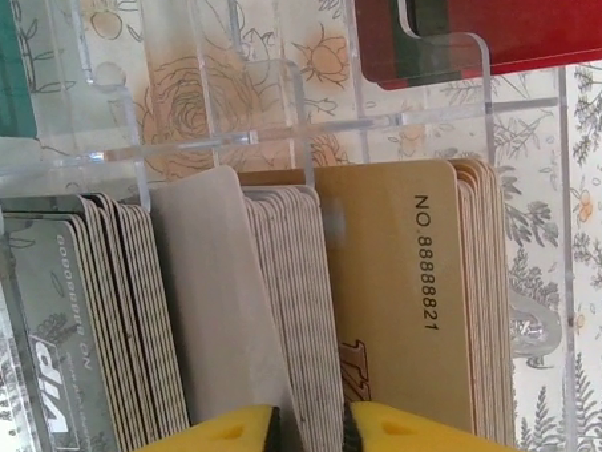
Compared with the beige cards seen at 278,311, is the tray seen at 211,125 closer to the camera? No
